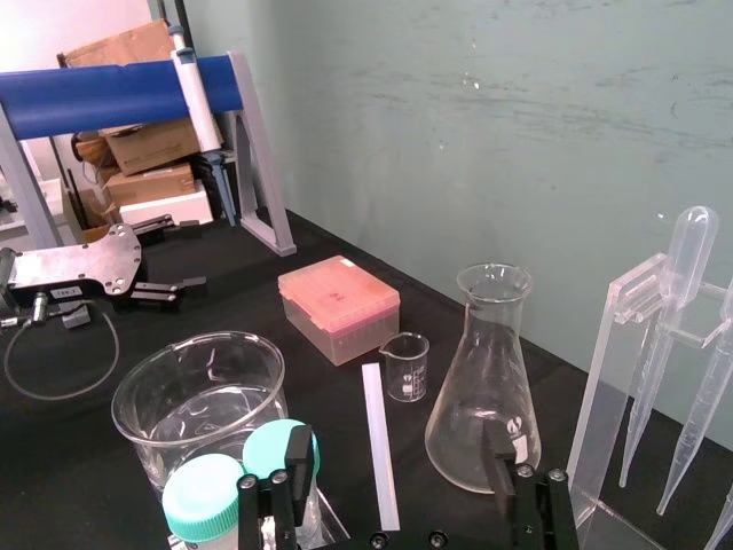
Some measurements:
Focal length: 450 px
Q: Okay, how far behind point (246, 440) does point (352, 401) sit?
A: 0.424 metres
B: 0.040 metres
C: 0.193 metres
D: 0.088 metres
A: C
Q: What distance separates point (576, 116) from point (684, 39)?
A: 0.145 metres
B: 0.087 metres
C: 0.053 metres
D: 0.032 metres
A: A
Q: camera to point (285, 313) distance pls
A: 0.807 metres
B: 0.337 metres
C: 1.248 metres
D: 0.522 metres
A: D
